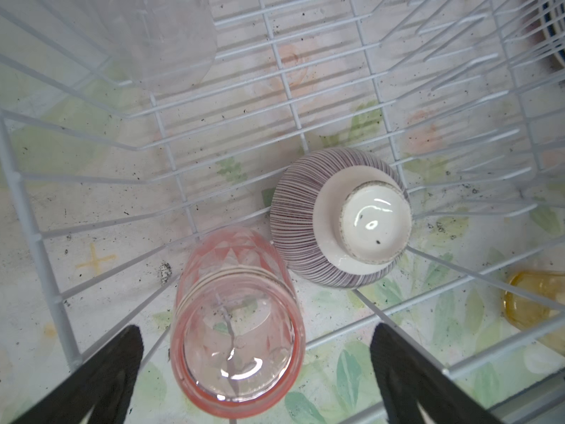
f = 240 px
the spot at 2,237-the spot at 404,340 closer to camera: spot at 404,340
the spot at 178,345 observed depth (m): 0.103
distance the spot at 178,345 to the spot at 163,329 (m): 0.127
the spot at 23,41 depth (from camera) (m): 0.177
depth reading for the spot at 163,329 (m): 0.206
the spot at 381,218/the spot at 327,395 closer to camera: spot at 381,218
